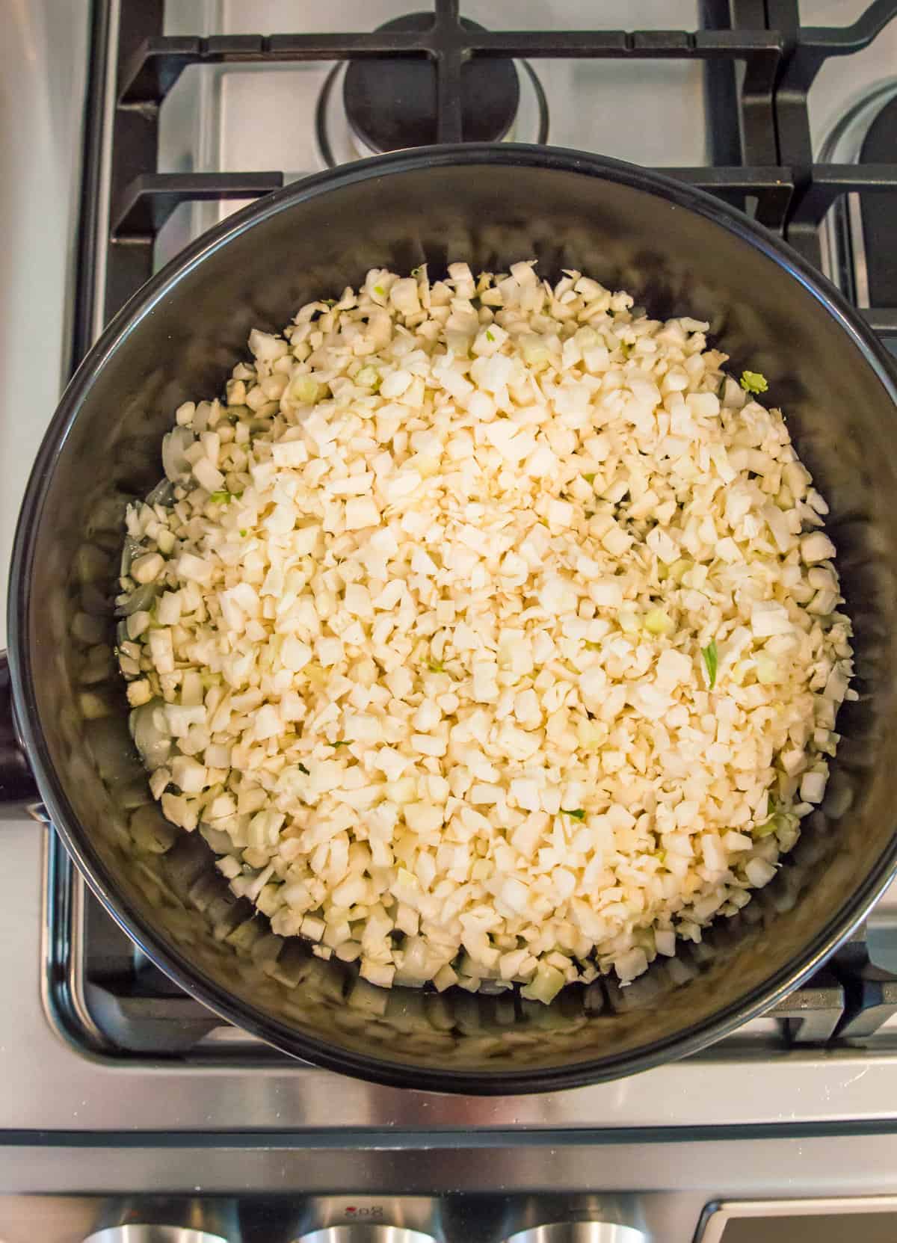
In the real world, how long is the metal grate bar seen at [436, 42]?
Measured along its longest side, the metal grate bar seen at [436, 42] is about 25.3 centimetres.
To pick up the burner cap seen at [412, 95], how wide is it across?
For the burner cap seen at [412, 95], the width is 7.2 centimetres.
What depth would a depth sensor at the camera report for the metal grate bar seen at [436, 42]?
In camera coordinates, the metal grate bar seen at [436, 42] has a depth of 57.5 centimetres.
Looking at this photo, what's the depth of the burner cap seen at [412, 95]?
The depth of the burner cap seen at [412, 95] is 60.4 centimetres.
